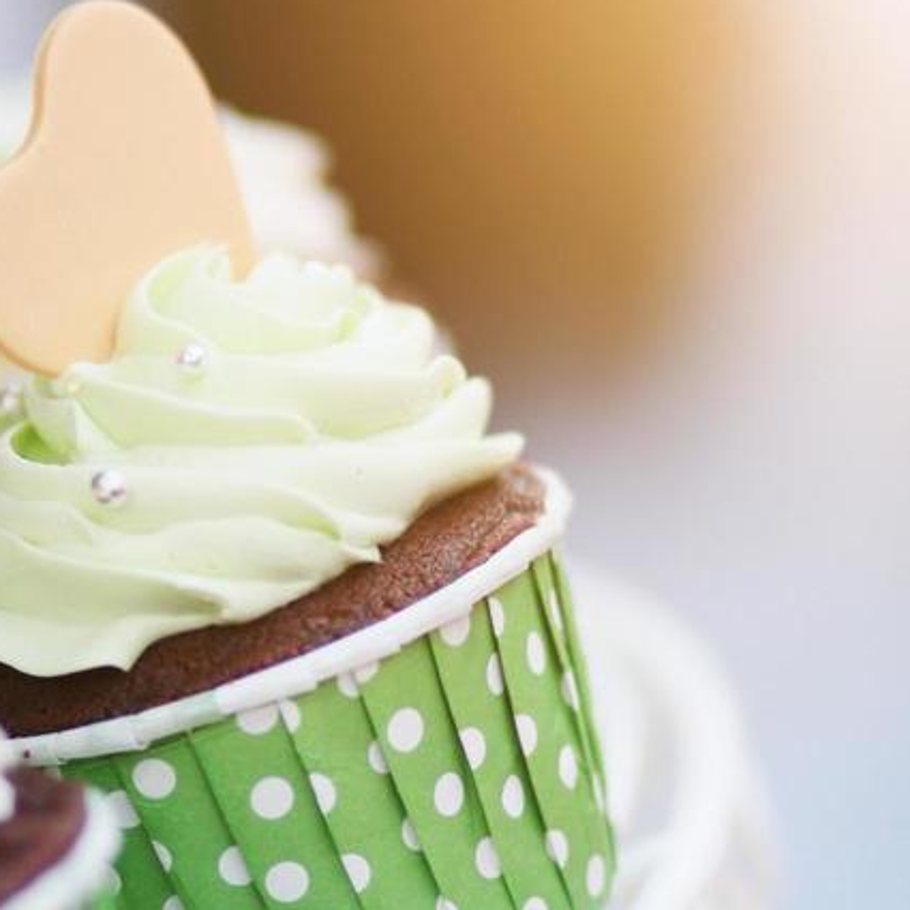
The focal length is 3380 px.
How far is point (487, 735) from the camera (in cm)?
33.9
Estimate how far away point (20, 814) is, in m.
0.30
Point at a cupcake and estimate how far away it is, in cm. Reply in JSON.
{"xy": [281, 641], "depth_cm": 32.7}
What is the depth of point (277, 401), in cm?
33.4
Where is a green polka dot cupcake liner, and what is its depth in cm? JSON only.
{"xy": [360, 823], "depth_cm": 33.4}
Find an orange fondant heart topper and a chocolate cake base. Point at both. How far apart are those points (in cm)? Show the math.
Orange fondant heart topper: pixel (97, 187), depth ≈ 33.5 cm
Chocolate cake base: pixel (281, 628), depth ≈ 32.8 cm
Offset in the image plane ≈ 4.8 cm
Depth offset = 33.5 - 32.8 = 0.7 cm
Straight-line distance = √(offset in the image plane² + depth offset²) = √(4.8² + 0.7²) = 4.9 cm
